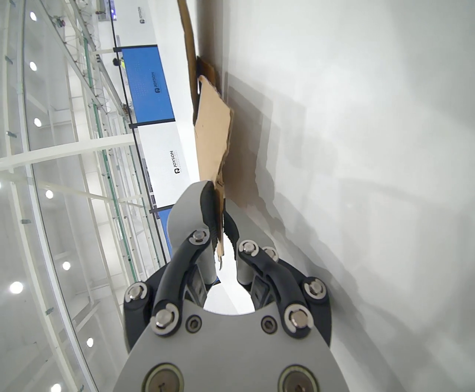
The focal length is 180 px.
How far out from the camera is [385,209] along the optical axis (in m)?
0.048

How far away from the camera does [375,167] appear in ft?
0.158

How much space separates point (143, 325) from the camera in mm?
61

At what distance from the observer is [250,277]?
8.9cm

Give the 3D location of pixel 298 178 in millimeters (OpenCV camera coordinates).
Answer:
(30, -10, 80)

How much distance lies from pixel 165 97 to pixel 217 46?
337.8 centimetres

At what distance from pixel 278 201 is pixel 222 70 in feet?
0.348

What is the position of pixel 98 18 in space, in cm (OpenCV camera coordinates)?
(-379.3, -523.4, 450.2)

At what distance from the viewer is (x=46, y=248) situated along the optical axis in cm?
293.5

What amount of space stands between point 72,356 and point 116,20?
6.385m

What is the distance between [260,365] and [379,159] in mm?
67

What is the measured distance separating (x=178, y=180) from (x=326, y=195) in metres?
2.873

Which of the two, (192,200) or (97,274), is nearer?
(192,200)

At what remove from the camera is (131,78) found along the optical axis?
2.836m

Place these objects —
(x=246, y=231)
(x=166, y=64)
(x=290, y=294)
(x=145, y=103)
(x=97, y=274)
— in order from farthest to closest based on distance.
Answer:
(x=97, y=274) > (x=145, y=103) > (x=166, y=64) > (x=246, y=231) > (x=290, y=294)

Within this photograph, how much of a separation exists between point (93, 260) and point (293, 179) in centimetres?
593.3

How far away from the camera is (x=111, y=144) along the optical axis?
2825 mm

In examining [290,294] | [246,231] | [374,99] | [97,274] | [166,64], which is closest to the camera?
[374,99]

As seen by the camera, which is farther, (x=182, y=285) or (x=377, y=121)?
(x=182, y=285)

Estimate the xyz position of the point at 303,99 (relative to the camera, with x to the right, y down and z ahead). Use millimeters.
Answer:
(28, -39, 67)

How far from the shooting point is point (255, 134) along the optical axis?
0.352ft

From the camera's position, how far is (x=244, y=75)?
0.102 meters

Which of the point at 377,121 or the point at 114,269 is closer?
the point at 377,121
